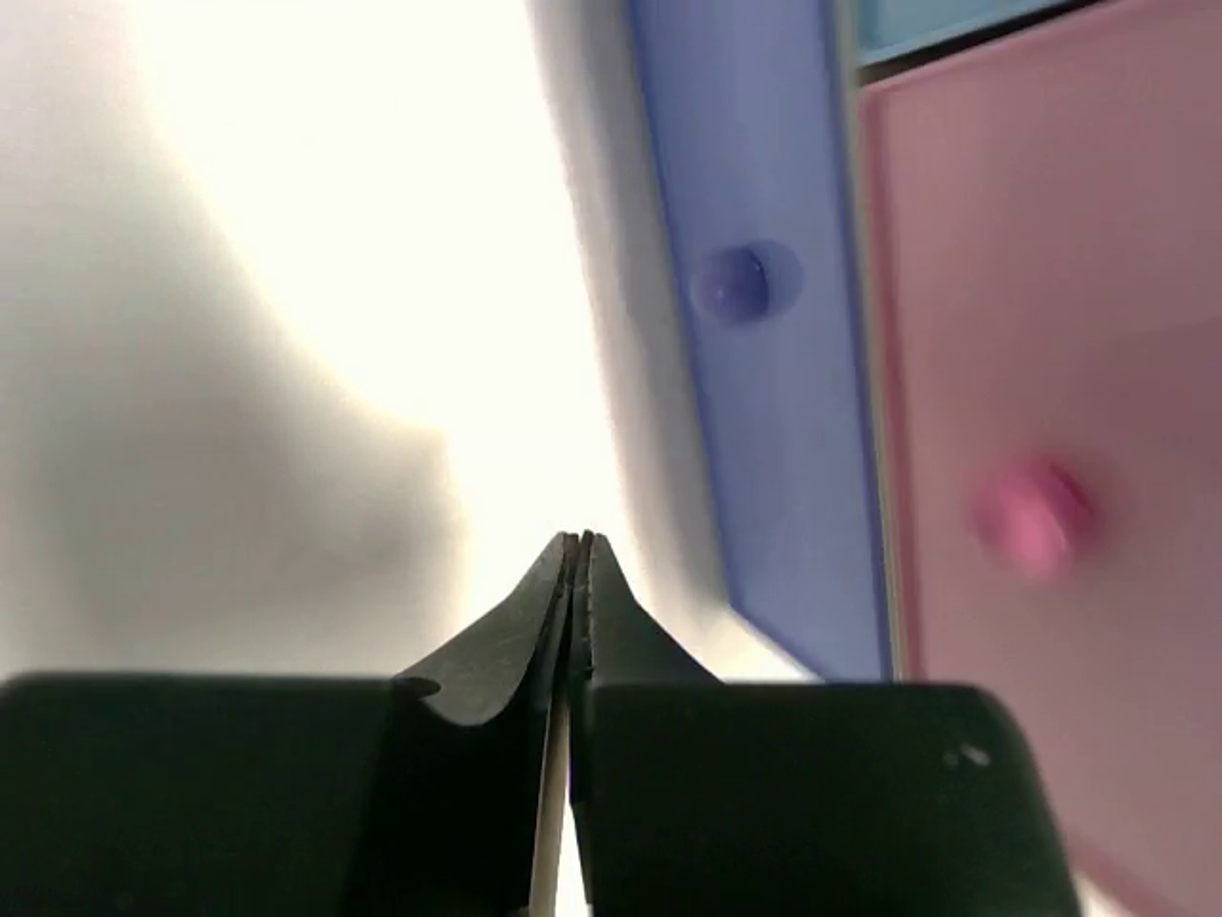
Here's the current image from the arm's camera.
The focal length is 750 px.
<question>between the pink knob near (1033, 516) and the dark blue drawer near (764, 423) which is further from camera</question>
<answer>the dark blue drawer</answer>
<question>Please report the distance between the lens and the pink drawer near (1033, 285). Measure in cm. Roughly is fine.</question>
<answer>11cm</answer>
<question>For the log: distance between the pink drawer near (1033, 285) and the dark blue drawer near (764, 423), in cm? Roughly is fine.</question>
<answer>9cm</answer>
